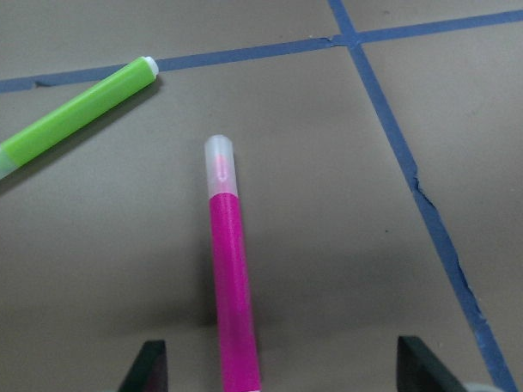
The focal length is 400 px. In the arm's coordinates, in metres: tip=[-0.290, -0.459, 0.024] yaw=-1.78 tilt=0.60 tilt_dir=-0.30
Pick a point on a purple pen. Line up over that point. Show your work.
Purple pen: pixel (235, 324)
Going straight down, the gripper lands at: (273, 358)
Offset right in the picture ~ -0.017 m
Offset up in the picture ~ 0.013 m
Picture right, in the arm's axes = (cos(yaw), sin(yaw)) = (cos(-1.78), sin(-1.78)) = (-0.208, -0.978)
Picture up, in the arm's axes = (-sin(yaw), cos(yaw)) = (0.978, -0.208)
Move = offset right * picture right + offset up * picture up = -0.017 * (-0.208, -0.978) + 0.013 * (0.978, -0.208) = (0.016, 0.014) m
Goal = tip + move = (-0.290, -0.459) + (0.016, 0.014) = (-0.274, -0.445) m
Length of the move = sqrt(0.016**2 + 0.014**2) = 0.021 m
Lined up to begin with (within 0.02 m)? 0.021 >= 0.02, so no
